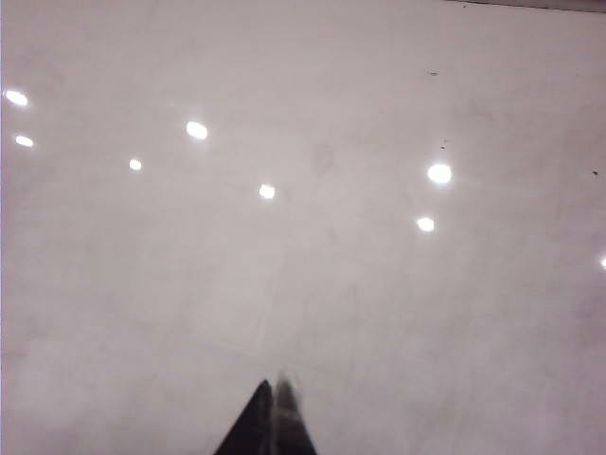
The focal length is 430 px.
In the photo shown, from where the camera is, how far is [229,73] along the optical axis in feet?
1.495

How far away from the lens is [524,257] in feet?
1.212

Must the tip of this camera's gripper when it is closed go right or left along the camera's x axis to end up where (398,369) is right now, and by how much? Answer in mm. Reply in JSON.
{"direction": "right", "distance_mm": 86}

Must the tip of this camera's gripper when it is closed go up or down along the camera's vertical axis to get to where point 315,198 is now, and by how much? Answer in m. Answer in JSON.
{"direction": "up", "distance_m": 0.064}

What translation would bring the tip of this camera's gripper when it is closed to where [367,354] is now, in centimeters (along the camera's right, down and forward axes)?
(6.1, 7.5, 28.1)

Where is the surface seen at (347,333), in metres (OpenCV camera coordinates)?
(0.034, 0.095, 0.384)

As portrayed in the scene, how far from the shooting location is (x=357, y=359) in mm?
378

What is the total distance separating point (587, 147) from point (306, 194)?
0.252m

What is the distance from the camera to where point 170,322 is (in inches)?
16.29

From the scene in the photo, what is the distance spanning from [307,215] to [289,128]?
0.092 m

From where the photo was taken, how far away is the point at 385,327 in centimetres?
37.9

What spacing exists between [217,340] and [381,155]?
0.232 meters

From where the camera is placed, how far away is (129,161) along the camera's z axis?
45.5cm

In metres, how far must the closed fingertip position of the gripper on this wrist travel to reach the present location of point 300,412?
0.310

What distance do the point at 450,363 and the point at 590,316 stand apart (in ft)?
0.388

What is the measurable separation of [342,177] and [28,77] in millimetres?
385

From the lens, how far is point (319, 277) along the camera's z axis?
1.304ft

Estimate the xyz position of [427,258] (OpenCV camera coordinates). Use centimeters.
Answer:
(10.6, 2.9, 38.4)

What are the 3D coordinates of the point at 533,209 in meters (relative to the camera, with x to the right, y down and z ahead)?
(0.196, -0.015, 0.376)

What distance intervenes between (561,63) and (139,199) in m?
0.427

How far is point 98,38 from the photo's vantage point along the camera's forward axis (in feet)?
1.611

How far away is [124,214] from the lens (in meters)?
0.444
